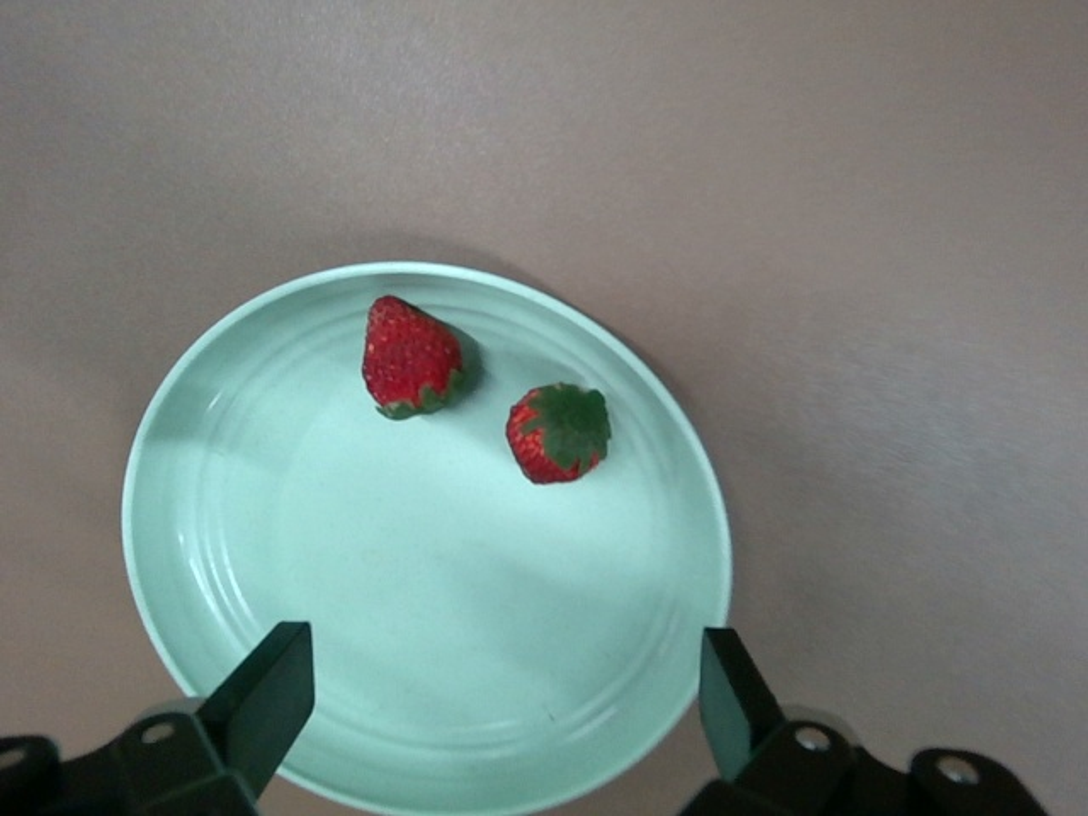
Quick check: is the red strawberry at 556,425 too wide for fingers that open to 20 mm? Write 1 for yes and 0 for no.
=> 1
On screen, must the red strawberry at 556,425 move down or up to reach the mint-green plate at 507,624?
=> down
